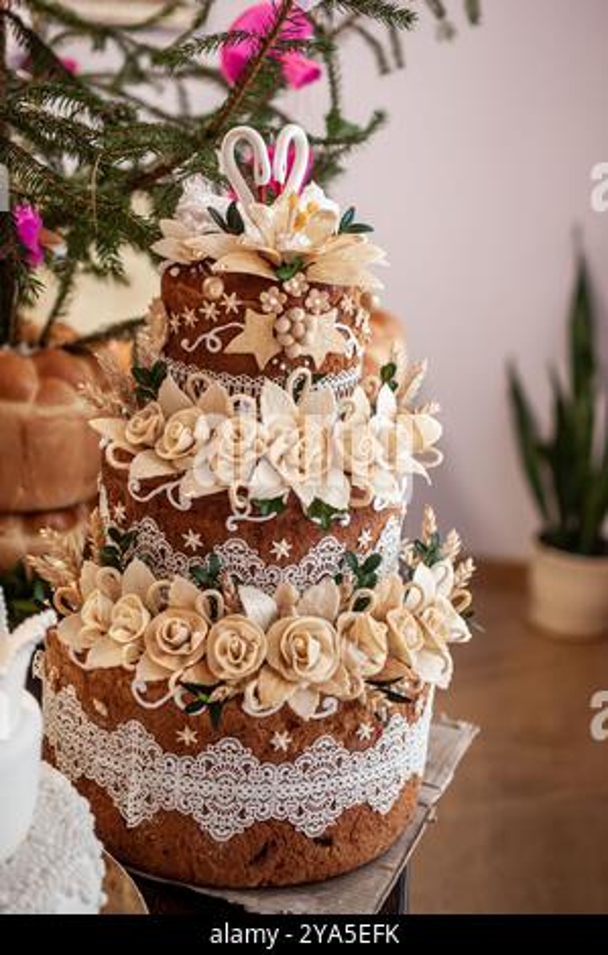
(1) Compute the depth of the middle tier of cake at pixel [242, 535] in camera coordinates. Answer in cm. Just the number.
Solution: 137
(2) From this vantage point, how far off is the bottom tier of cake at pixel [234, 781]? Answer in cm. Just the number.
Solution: 138
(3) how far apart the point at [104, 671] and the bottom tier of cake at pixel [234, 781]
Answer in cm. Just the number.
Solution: 13
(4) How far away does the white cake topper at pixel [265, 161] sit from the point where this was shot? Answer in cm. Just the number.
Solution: 139
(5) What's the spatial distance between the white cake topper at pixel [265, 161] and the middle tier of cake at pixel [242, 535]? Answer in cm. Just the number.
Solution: 29
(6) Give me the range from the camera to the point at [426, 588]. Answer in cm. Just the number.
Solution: 142
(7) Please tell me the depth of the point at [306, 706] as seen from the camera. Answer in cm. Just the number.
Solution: 136
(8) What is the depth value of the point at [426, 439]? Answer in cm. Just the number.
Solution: 144
